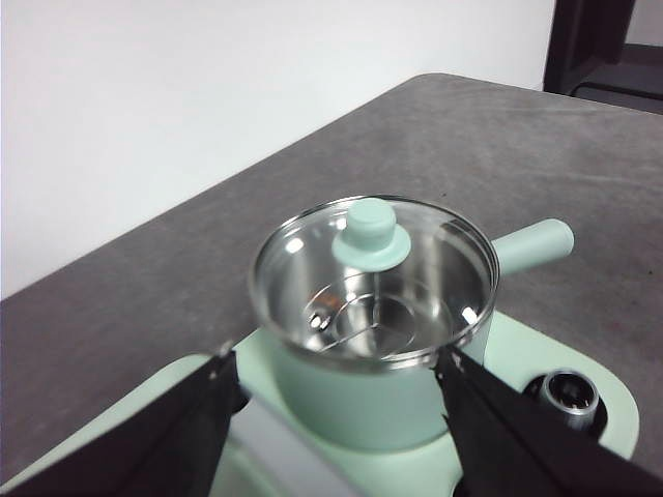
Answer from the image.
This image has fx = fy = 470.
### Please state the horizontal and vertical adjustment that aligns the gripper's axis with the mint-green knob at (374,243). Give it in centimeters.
2.0 centimeters to the right; 2.4 centimeters down.

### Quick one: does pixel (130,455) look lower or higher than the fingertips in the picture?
Lower.

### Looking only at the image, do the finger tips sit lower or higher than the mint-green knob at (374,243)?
Lower.

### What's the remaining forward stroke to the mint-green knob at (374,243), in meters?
0.157 meters.

